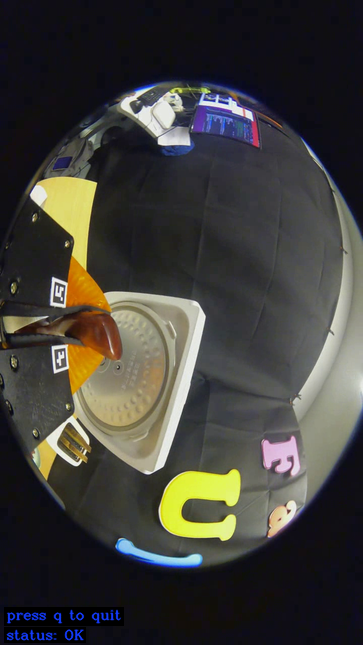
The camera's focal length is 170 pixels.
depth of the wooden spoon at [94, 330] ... 91 mm
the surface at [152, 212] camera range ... 641 mm
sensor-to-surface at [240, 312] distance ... 752 mm
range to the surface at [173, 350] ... 173 mm
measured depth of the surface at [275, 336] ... 740 mm
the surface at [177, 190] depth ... 561 mm
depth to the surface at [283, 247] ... 543 mm
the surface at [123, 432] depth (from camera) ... 146 mm
